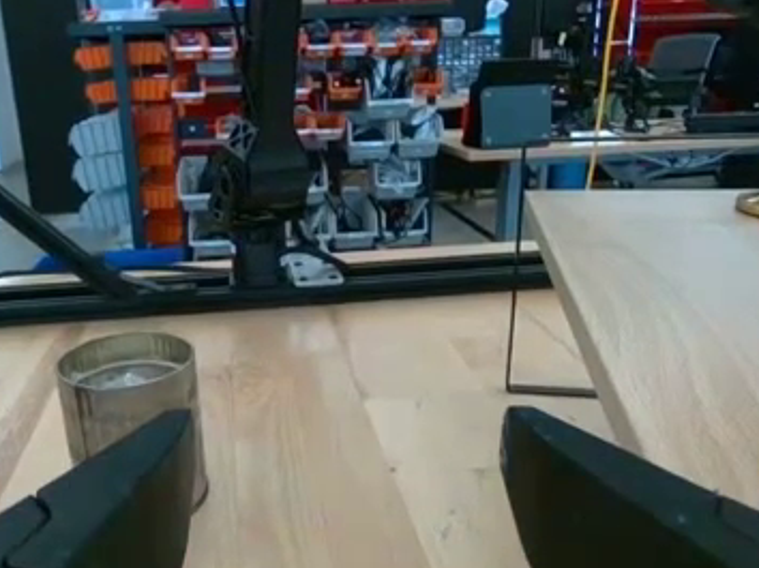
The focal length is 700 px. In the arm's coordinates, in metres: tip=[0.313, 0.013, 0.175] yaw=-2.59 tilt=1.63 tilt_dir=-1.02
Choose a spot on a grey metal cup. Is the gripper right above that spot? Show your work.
Grey metal cup: at (127, 376)
Spot straight below the gripper: below the picture
Offset right in the picture ≈ -0.101 m
Offset up in the picture ≈ 0.252 m
Picture right, in the arm's axes = (cos(yaw), sin(yaw)) = (cos(-2.59), sin(-2.59)) = (-0.852, -0.524)
Picture up, in the arm's axes = (-sin(yaw), cos(yaw)) = (0.524, -0.852)
Move = offset right × picture right + offset up × picture up = -0.101 × (-0.852, -0.524) + 0.252 × (0.524, -0.852) = (0.218, -0.162) m
New position = tip + move = (0.313, 0.013) + (0.218, -0.162) = (0.531, -0.149) m
Distance to move = √(0.218² + (-0.162)²) = 0.272 m
Lined up (within 0.02 m)? 0.272 ≥ 0.02, so no
